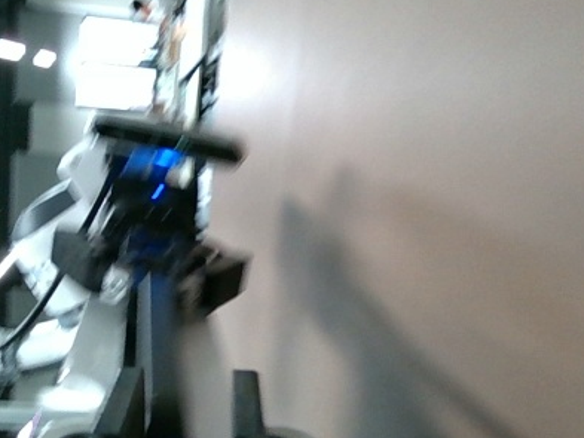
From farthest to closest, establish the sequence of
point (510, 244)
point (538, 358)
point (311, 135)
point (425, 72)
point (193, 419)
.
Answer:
point (311, 135)
point (425, 72)
point (510, 244)
point (538, 358)
point (193, 419)

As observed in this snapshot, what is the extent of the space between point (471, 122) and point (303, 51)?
35.8 cm

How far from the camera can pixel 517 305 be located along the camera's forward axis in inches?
9.69

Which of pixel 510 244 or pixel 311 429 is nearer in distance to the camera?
pixel 510 244

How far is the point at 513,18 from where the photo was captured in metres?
0.26

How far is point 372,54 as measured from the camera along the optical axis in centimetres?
41.8

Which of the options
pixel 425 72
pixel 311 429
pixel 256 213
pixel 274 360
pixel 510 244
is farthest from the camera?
pixel 256 213

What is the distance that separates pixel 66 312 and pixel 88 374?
0.358 ft

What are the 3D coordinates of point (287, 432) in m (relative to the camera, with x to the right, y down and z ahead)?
(-0.005, 0.208, 0.570)

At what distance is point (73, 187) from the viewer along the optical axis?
37.9cm

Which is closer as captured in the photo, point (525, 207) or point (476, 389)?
point (525, 207)

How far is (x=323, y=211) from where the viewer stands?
513 mm

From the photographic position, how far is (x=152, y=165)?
1.124ft

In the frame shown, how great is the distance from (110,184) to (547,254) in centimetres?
23.0

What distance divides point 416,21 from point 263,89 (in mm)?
488

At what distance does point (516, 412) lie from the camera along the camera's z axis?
0.24 m

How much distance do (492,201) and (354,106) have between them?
20.0 cm

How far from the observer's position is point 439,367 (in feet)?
1.00

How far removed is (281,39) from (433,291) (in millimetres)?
499

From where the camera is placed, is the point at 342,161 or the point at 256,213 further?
the point at 256,213

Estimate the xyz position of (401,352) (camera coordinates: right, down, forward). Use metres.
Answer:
(0.063, 0.078, 0.348)

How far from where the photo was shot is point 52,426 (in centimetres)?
17.1

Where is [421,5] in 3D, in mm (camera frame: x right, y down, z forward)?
(76, -127, 344)
